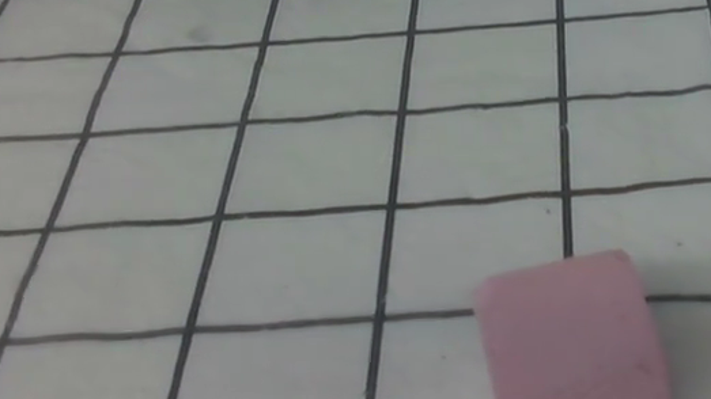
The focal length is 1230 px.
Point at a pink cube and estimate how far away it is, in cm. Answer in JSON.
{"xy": [564, 320], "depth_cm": 25.7}
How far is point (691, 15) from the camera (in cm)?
38.8
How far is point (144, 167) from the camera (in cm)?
36.1
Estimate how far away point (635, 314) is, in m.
0.254
